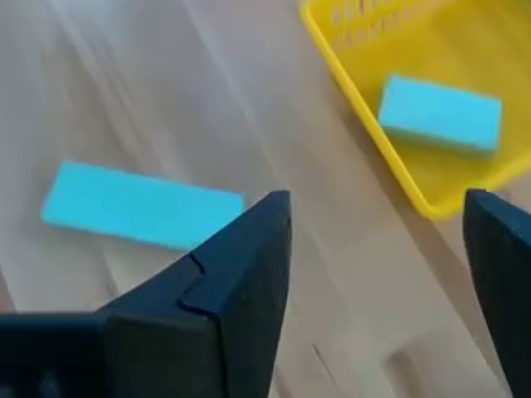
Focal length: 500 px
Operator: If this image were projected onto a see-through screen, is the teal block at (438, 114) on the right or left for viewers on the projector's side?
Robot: right
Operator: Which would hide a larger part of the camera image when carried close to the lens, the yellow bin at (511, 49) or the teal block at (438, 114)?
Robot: the yellow bin
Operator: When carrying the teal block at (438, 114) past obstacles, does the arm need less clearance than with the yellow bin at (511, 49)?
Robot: yes
